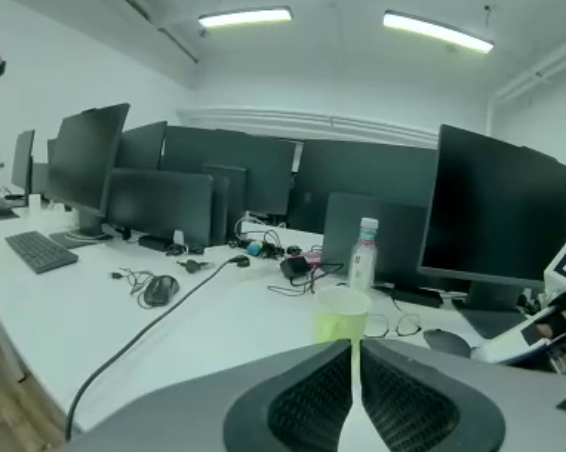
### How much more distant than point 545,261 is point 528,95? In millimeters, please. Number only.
1265

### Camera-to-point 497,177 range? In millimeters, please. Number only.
318

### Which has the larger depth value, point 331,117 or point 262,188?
point 331,117

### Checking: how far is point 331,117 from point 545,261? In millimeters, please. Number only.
2992

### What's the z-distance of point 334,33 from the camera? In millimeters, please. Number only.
2468

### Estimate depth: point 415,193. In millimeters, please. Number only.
646

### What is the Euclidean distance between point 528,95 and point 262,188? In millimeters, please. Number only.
3595

